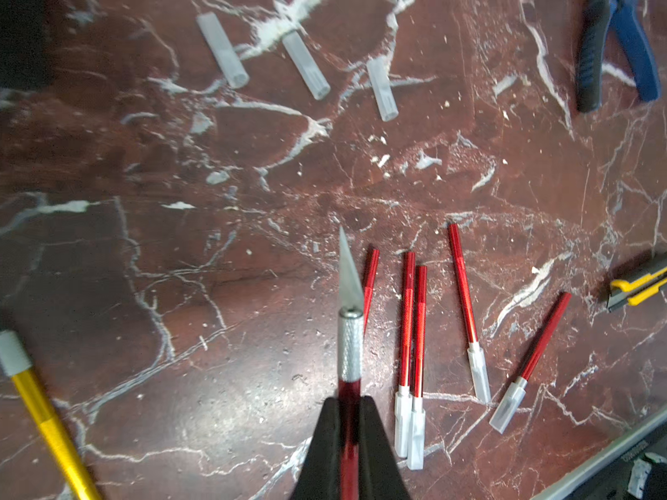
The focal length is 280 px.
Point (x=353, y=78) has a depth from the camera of 207 millimeters.
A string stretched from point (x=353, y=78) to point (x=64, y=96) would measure 173 millimeters.
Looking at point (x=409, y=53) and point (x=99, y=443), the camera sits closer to point (x=99, y=443).
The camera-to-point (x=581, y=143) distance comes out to 280 millimeters.
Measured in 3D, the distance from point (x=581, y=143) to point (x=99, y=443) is 457 millimeters.
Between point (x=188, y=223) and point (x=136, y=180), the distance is 35 millimeters.
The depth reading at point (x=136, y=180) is 167 millimeters.
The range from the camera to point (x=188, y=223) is 175 millimeters.
